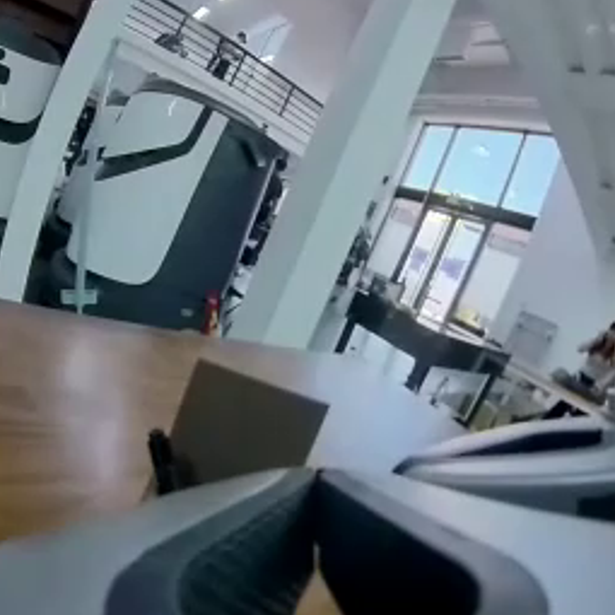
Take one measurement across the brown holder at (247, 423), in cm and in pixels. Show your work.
Real size: about 8.1 cm
Edges: (176, 412), (308, 460)
Size in the image = sqrt((308 - 176)^2 + (460 - 412)^2) = 140 px
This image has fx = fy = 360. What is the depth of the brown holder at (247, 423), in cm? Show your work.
Depth = focal length * real size / size in the image = 360 * 8.1 / 140 = 20.8 cm
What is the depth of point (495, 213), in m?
6.06
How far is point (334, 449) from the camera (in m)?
0.46
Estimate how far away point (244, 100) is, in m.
6.00
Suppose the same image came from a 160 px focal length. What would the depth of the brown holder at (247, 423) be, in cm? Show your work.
Depth = focal length * real size / size in the image = 160 * 8.1 / 140 = 9.3 cm
